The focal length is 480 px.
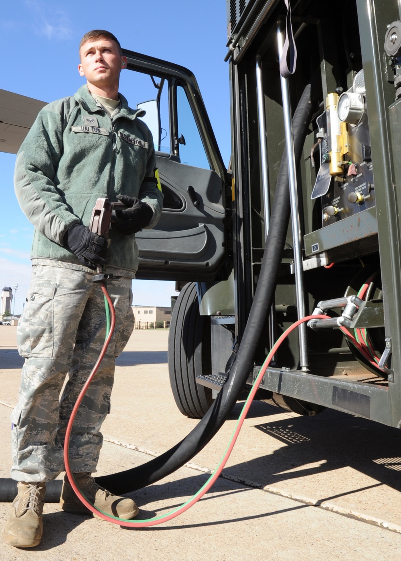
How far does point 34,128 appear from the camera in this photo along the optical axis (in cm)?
191

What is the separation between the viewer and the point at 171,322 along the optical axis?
13.0 ft

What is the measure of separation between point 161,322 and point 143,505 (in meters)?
61.6

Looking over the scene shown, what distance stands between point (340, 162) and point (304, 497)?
55.8 inches

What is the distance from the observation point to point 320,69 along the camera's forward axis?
2582 mm

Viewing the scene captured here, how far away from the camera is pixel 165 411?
156 inches

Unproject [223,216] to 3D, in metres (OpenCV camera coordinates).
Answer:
(0.16, -0.45, 3.36)

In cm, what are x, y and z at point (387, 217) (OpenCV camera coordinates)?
(56, -19, 143)

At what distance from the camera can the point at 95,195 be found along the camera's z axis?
1934mm

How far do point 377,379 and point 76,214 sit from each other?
4.95 feet

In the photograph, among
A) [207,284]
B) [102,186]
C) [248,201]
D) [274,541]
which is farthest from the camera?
[207,284]

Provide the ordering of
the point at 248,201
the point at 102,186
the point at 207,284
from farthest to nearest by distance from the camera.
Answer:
the point at 207,284
the point at 248,201
the point at 102,186

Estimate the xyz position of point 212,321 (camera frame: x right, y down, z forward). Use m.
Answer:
(0.08, 0.27, 3.07)

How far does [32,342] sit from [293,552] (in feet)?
3.76

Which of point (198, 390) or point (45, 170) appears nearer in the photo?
point (45, 170)

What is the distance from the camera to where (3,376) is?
5941mm

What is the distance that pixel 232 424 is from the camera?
357 cm

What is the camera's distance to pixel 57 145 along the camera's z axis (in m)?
1.93

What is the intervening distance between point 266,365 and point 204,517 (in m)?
0.63

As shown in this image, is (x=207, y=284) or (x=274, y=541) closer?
(x=274, y=541)

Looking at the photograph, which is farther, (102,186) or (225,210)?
(225,210)

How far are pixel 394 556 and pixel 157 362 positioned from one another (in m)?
7.20

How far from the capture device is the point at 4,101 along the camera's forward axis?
34.7 feet
